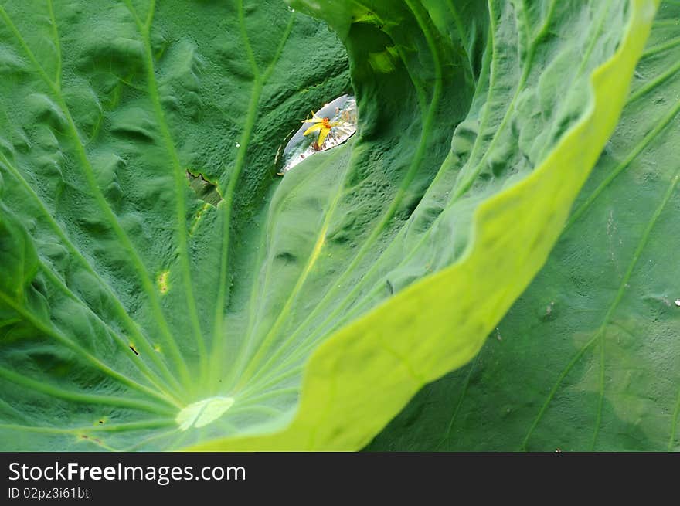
Point (640,316) is how far from the camera?
465 millimetres.
The tiny water bead is how far from the camera?
557 millimetres.
Point (424,171) is how far from the camera?
491 millimetres.
Point (392,129) is how far from the camera?
510 millimetres.
Point (287,289) is how far from the camera?
499 millimetres.
Estimate the distance that separates point (640,316) and the tiny water bead at (320,132).
163 millimetres.
